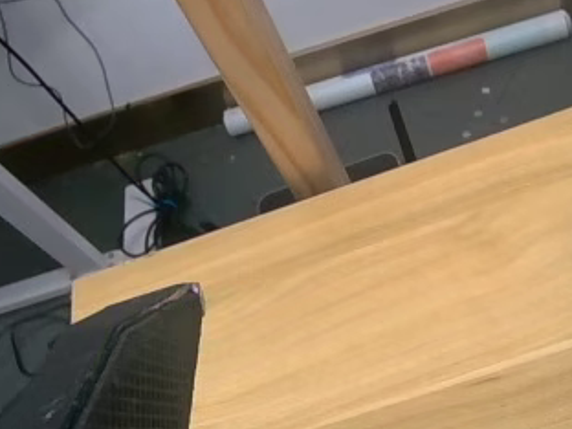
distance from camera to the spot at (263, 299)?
About 30.7 centimeters from the camera.

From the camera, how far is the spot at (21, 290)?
It's about 121.9 centimeters away.

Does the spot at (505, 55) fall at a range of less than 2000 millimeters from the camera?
Yes.

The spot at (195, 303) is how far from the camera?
Somewhere near 10.9 centimeters.

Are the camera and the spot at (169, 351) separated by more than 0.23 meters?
No.

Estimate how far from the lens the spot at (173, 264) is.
It's about 33.9 centimeters away.

